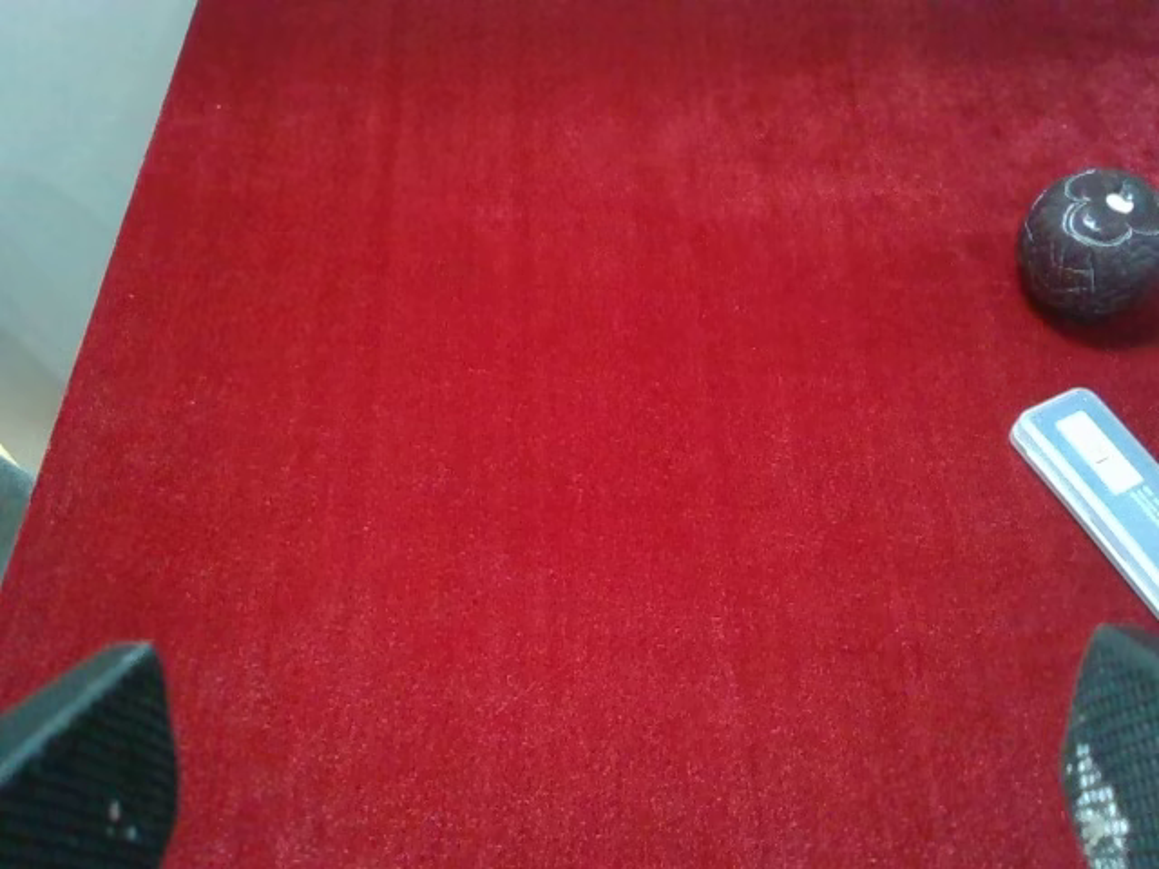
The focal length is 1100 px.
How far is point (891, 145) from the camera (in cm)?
57.0
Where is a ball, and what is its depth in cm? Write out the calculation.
Position in the image: (1091, 247)
Edges: (1089, 169), (1089, 321)
Size in pixels = 321 - 169 = 152 px
Actual size ≈ 6.3 cm
Distance = focal length · actual size / size in pixels = 1100 · 6.3 / 152 = 45.6 cm
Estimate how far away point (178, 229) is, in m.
0.530
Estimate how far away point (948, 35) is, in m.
0.632
